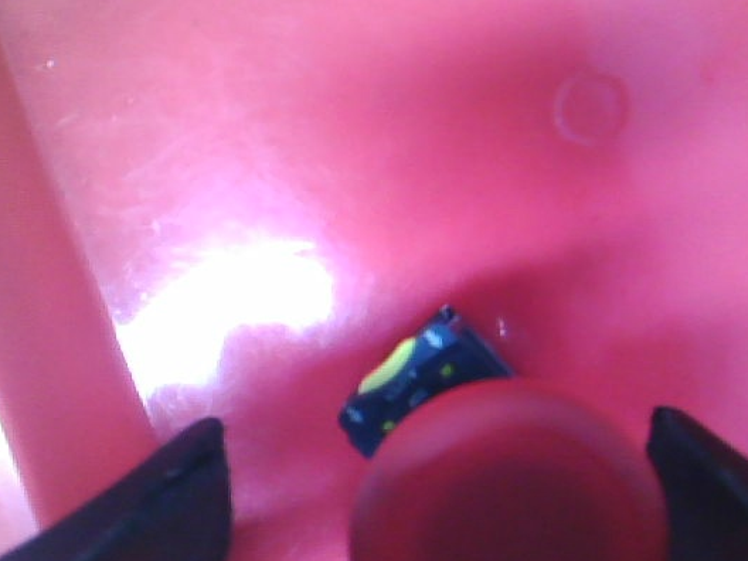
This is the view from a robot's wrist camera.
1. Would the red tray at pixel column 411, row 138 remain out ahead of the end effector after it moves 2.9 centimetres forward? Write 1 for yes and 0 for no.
1
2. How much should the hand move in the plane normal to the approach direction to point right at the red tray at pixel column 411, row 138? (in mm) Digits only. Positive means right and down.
[-9, -45]
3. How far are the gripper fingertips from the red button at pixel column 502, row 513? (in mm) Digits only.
36
